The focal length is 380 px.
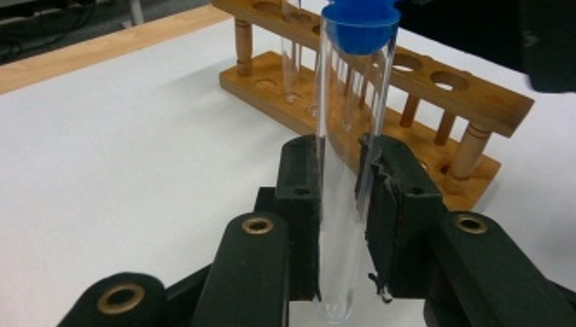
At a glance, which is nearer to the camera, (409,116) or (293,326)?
(293,326)

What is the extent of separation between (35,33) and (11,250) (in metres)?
1.906

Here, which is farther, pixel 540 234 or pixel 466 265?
pixel 540 234

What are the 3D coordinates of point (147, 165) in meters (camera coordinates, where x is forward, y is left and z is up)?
(0.278, 0.102, -0.001)

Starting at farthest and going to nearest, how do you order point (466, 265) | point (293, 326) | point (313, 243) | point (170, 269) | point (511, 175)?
point (511, 175), point (170, 269), point (293, 326), point (313, 243), point (466, 265)

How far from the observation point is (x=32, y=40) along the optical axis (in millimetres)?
1681

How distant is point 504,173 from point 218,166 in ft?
0.717

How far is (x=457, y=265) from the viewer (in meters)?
0.062

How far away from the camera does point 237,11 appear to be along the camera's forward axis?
286 millimetres

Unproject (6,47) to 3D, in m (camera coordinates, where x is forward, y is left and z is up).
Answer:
(1.628, 1.200, 0.495)

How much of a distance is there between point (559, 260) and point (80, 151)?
13.29 inches

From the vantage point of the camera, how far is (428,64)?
8.93 inches

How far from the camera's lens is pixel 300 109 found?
0.309 meters

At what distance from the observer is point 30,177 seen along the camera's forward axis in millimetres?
266

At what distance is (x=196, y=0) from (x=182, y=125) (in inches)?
80.22

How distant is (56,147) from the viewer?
11.32 inches

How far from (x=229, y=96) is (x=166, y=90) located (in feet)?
0.189

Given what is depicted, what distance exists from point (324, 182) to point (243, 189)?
18.9cm

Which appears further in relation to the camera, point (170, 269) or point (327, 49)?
point (170, 269)

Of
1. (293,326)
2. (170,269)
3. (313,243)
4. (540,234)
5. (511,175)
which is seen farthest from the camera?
(511,175)

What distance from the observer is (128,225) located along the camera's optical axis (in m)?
0.239

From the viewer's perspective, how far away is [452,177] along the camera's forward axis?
241 mm

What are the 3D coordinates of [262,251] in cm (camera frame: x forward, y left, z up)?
(6.5, 0.4, -1.5)
